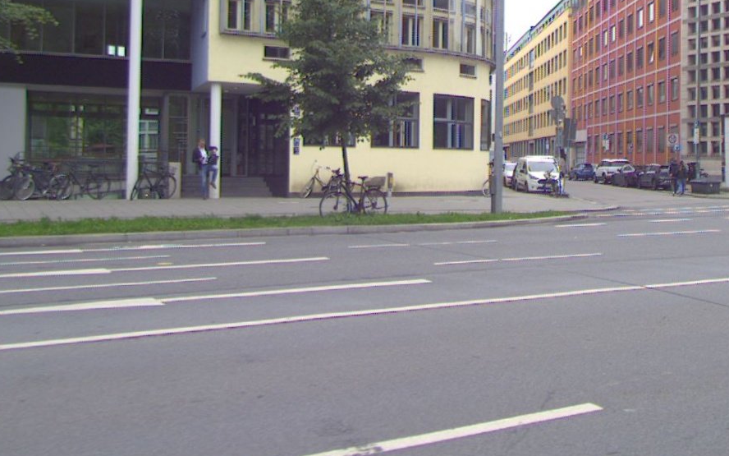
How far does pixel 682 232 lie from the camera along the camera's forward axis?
1455 cm

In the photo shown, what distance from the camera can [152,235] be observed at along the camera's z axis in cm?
1340

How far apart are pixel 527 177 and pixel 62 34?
69.0 ft

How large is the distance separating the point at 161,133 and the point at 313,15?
13970mm

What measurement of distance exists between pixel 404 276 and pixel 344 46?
31.5 ft

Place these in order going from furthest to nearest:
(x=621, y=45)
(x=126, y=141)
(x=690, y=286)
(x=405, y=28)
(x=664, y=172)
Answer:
(x=621, y=45)
(x=664, y=172)
(x=405, y=28)
(x=126, y=141)
(x=690, y=286)

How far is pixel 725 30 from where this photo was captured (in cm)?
4857

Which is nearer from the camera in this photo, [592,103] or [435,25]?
[435,25]

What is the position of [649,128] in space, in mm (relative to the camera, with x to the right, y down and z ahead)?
(21160, -7025, 58279)

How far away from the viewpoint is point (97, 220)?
48.3ft

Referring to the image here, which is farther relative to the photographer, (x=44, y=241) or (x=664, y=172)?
(x=664, y=172)

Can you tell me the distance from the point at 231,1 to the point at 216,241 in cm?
1950

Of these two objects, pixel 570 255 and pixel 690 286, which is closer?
pixel 690 286

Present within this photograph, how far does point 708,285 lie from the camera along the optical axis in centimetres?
823

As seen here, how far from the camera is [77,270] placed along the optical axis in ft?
30.4

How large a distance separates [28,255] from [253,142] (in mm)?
19795

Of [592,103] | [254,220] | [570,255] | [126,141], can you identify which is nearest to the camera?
[570,255]

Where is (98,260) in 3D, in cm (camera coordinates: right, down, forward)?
(-315, 35, 991)

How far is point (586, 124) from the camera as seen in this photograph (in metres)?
77.1

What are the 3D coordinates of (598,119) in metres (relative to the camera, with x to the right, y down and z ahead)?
(21.57, -9.58, 72.88)

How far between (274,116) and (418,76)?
1264 cm

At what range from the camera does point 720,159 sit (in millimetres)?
41140

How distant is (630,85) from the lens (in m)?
62.9
